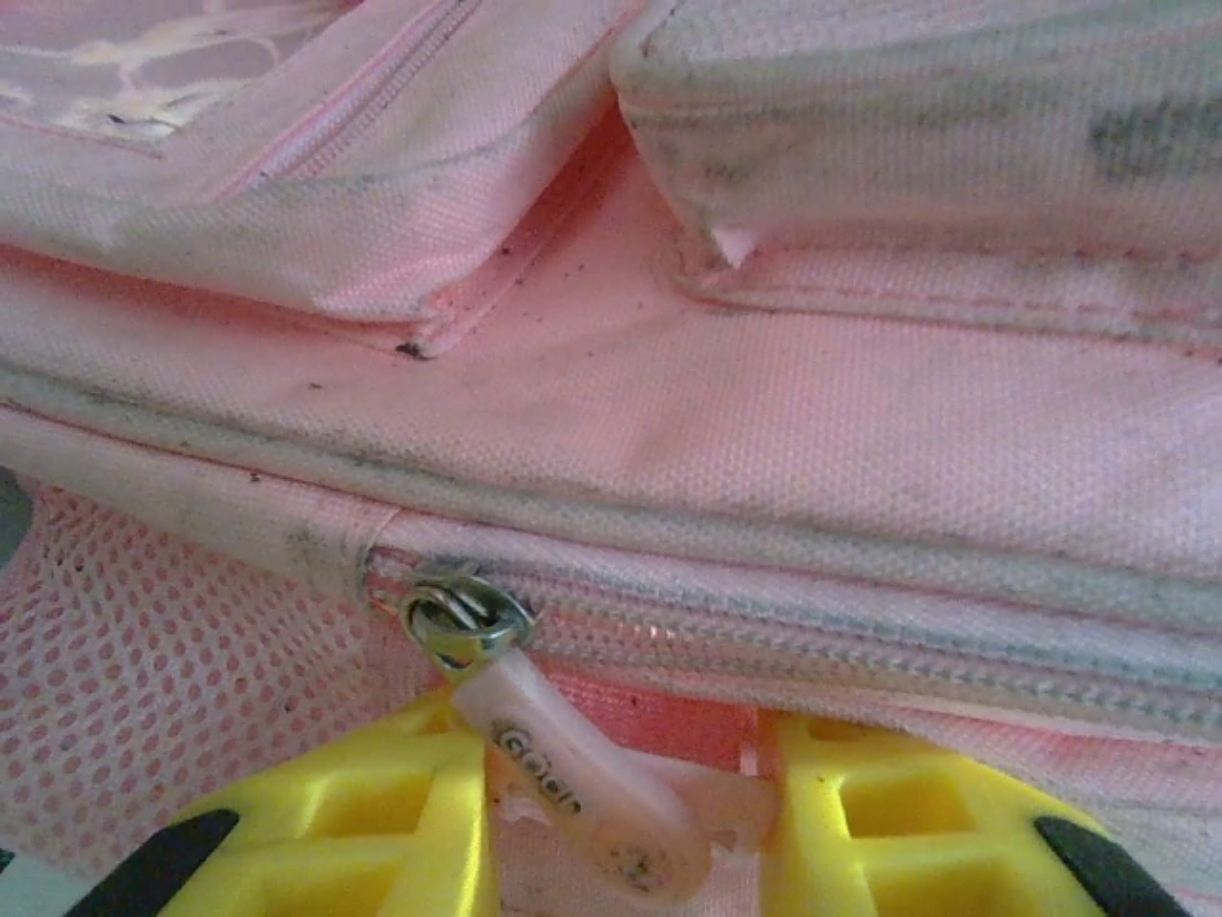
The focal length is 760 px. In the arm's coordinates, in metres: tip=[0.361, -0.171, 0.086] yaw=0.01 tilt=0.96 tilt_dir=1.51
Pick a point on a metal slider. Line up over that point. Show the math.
Metal slider: pixel (459, 616)
Where the gripper would land: (618, 737)
Error right in the picture ~ -0.019 m
Error up in the picture ~ 0.009 m
Picture right, in the arm's axes = (cos(yaw), sin(yaw)) = (cos(0.01), sin(0.01)) = (1.000, 0.010)
Picture up, in the arm's axes = (-sin(yaw), cos(yaw)) = (-0.010, 1.000)
Move = error right * picture right + error up * picture up = -0.019 * (1.000, 0.010) + 0.009 * (-0.010, 1.000) = (-0.019, 0.009) m
Goal = tip + move = (0.361, -0.171) + (-0.019, 0.009) = (0.342, -0.162) m
Distance to move = sqrt((-0.019)**2 + 0.009**2) = 0.021 m
Lined up before the move (within 0.02 m)? 0.021 >= 0.02, so no
